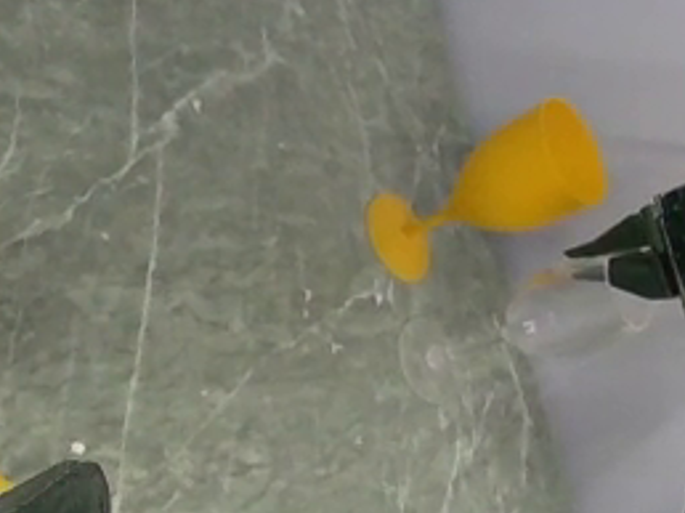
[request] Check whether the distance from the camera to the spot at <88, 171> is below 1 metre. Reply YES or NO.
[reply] YES.
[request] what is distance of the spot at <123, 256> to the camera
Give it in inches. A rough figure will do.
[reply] Approximately 24 inches.
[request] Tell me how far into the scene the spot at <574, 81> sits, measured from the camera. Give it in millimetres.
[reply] Approximately 960 millimetres.
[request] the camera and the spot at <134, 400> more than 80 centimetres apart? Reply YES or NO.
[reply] NO.
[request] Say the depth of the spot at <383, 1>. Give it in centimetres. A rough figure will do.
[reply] Approximately 95 centimetres.
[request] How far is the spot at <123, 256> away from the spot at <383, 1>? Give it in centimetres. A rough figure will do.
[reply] Approximately 43 centimetres.
